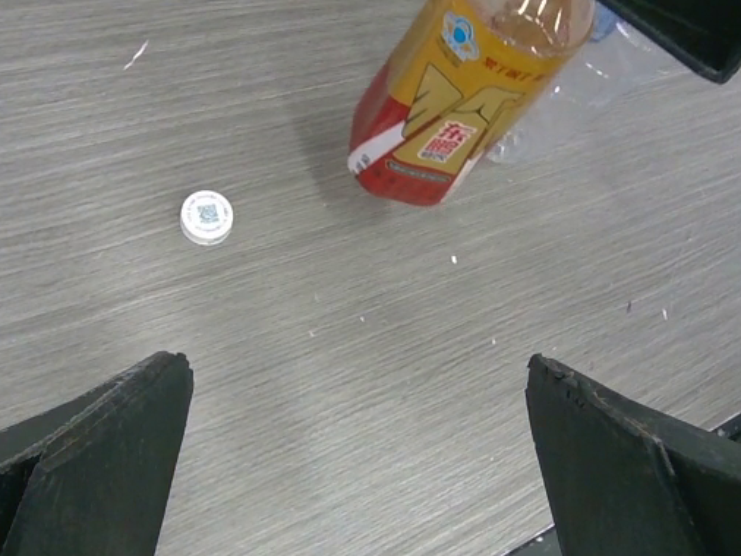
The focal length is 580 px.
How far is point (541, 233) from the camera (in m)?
0.423
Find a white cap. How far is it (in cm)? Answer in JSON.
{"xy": [205, 211], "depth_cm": 33.2}
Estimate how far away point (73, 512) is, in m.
0.091
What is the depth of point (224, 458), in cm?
31.8
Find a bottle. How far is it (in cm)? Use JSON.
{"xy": [495, 31], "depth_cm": 21.0}
